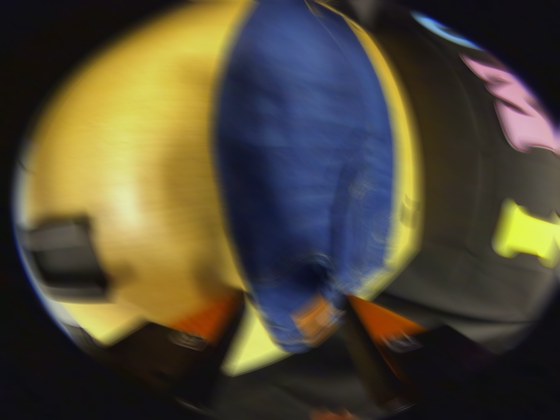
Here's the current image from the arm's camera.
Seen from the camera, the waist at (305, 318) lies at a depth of 142 millimetres.
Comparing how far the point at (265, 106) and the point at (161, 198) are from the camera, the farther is the point at (265, 106).
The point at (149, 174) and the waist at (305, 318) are 175 millimetres apart.
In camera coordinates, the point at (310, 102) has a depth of 138 millimetres.
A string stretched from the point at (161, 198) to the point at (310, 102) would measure 144 millimetres.
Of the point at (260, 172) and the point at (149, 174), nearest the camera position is the point at (149, 174).
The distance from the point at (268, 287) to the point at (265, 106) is 150 millimetres.
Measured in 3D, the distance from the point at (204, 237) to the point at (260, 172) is 60 millimetres.
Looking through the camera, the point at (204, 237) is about 111 millimetres away.
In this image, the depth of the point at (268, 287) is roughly 129 millimetres.
